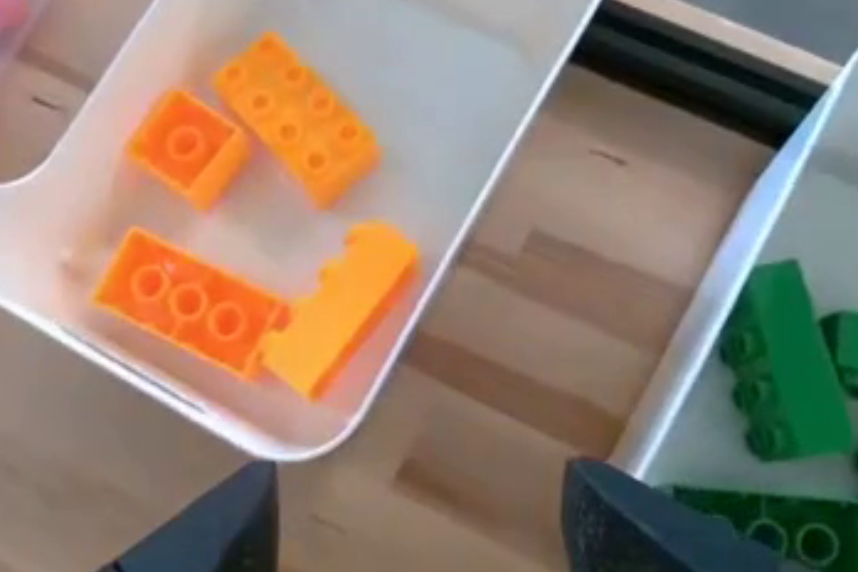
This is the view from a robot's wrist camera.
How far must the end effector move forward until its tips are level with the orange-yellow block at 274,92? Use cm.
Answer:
22.3
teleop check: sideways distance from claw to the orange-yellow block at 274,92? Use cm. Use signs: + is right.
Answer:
-4.1
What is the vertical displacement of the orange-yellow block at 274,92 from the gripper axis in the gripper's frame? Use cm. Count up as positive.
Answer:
+4.2
